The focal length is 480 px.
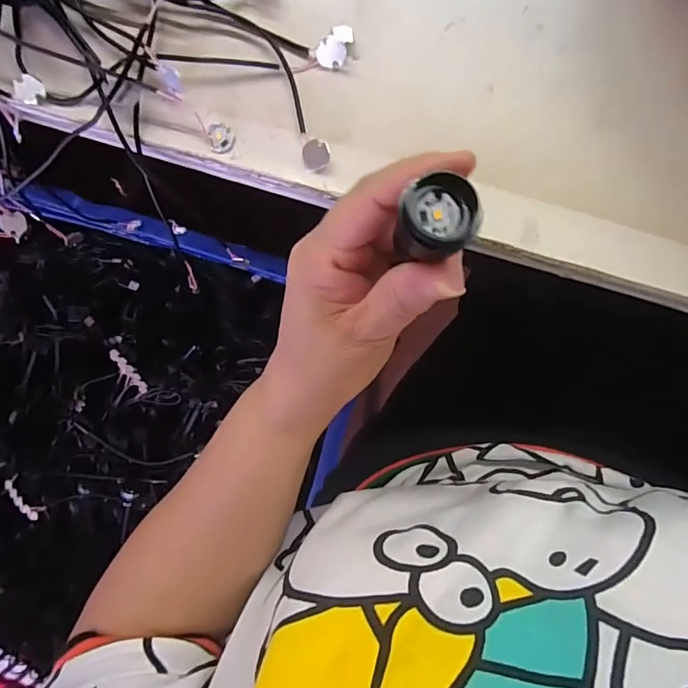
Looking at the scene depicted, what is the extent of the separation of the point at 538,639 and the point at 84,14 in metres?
0.37

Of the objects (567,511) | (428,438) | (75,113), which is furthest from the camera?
(428,438)

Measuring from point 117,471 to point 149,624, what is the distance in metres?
0.53

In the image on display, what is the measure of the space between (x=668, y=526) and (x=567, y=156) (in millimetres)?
183

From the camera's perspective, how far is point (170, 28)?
0.850 feet

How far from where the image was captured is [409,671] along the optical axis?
7.02 inches

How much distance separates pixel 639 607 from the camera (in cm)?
18.9

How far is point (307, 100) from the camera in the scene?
25.2cm

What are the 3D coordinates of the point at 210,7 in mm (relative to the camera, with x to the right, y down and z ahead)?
(-70, -178, 255)

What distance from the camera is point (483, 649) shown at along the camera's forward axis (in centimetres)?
18.8

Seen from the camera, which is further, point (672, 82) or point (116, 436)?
point (116, 436)

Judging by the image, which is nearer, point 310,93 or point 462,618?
point 462,618

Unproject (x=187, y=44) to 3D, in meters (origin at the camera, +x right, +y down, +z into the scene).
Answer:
(-0.083, -0.160, 0.258)

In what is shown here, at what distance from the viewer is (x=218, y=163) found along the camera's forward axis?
0.26 m

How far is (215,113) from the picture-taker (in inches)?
10.16

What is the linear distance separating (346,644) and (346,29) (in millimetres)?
283

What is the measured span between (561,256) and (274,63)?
0.590 feet

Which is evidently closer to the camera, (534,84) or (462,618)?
(462,618)

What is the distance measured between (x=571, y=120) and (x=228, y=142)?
0.18 metres

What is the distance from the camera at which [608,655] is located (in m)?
0.18

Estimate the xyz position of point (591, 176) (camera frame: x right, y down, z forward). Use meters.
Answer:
(0.126, -0.085, 0.241)

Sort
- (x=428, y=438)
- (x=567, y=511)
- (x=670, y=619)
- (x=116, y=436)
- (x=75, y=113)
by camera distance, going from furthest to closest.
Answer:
(x=116, y=436) → (x=428, y=438) → (x=75, y=113) → (x=567, y=511) → (x=670, y=619)

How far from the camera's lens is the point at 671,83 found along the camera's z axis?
240 millimetres
